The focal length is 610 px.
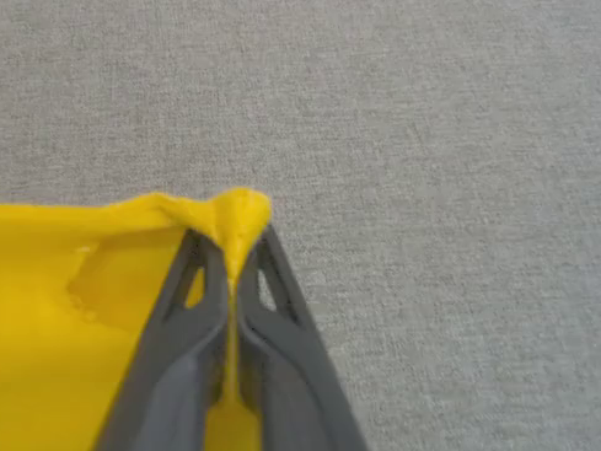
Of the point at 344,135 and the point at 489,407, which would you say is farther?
the point at 344,135

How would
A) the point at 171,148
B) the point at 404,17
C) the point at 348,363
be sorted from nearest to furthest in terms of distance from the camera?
the point at 348,363
the point at 171,148
the point at 404,17

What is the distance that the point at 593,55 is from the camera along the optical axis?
25.0 cm

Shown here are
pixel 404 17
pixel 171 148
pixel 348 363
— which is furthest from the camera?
pixel 404 17

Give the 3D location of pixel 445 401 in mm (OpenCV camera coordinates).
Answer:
(38, 47, 177)

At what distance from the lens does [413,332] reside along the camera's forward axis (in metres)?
0.184

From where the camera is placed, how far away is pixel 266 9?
24.6cm

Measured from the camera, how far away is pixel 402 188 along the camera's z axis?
0.207m

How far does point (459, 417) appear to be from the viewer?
175 millimetres

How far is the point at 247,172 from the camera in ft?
0.667

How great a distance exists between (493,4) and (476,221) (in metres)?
0.108

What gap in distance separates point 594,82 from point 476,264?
0.097 m

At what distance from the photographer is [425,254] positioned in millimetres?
196

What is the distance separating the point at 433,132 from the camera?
8.69 inches

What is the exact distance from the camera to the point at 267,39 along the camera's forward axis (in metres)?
0.236

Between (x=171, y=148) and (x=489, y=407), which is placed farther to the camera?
(x=171, y=148)

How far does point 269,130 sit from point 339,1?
7.7 cm

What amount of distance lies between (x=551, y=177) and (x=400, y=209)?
54 millimetres

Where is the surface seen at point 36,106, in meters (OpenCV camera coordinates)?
(-0.096, -0.043, 0.209)

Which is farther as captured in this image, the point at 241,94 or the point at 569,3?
the point at 569,3

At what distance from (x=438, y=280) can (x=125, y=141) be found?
0.364ft

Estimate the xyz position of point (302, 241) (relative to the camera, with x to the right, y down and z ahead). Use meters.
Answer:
(0.001, 0.005, 0.193)
